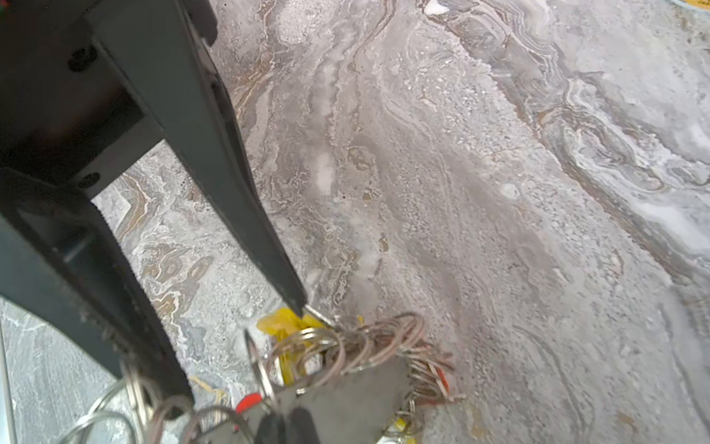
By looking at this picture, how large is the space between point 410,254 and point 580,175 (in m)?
0.112

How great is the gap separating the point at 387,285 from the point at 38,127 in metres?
0.198

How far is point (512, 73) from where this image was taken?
344mm

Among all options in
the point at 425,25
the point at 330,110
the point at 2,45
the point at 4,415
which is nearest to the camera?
the point at 2,45

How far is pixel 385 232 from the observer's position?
288 millimetres

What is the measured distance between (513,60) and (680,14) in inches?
4.74

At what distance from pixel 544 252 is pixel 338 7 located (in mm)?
259

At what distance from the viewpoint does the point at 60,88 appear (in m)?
0.103

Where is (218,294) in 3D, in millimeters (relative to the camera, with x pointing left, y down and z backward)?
(83, 40, -274)

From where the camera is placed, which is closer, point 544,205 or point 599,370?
point 599,370

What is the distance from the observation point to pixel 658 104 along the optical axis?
1.052ft

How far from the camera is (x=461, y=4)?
38.8cm

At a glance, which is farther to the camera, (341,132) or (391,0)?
(391,0)

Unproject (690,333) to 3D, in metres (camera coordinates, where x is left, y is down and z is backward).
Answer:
(-0.155, 0.047, -0.253)

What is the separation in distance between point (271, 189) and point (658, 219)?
22.1 cm

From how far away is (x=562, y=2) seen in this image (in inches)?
14.87

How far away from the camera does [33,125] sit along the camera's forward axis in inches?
4.19

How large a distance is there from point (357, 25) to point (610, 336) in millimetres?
274

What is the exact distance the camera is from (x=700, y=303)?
25.9cm

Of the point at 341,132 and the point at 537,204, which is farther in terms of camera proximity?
the point at 341,132

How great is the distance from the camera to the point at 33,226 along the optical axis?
0.346 feet

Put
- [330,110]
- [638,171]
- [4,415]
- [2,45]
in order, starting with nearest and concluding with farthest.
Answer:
[2,45] < [4,415] < [638,171] < [330,110]

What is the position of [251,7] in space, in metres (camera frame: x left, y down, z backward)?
(0.099, -0.192, -0.414)
